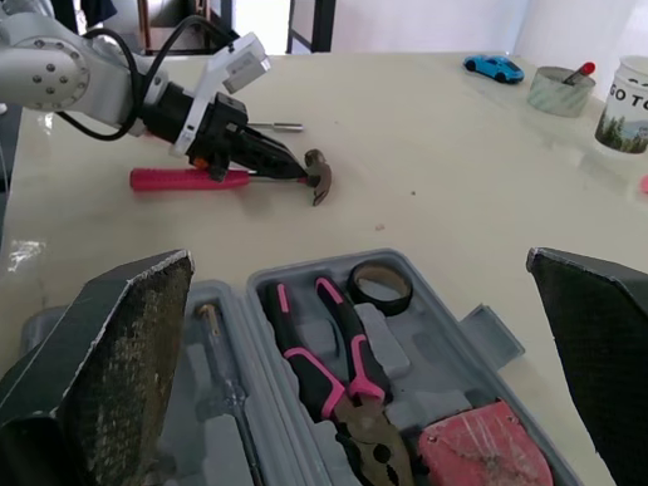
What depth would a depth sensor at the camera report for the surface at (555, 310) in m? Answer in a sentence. From the viewpoint of this photo, the surface at (555, 310) is 0.092 m away.
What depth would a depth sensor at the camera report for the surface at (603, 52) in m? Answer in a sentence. From the viewpoint of this photo, the surface at (603, 52) is 0.724 m away.
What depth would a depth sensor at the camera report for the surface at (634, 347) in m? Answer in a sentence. From the viewpoint of this photo, the surface at (634, 347) is 0.069 m away.
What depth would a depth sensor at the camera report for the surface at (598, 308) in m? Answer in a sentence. From the viewpoint of this photo, the surface at (598, 308) is 0.078 m away.
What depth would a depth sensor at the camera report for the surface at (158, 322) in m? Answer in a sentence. From the viewpoint of this photo, the surface at (158, 322) is 0.081 m away.
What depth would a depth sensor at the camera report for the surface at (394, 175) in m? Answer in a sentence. From the viewpoint of this photo, the surface at (394, 175) is 0.478 m away.
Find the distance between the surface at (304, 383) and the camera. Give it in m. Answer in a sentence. The scene depth at the surface at (304, 383) is 0.262 m.
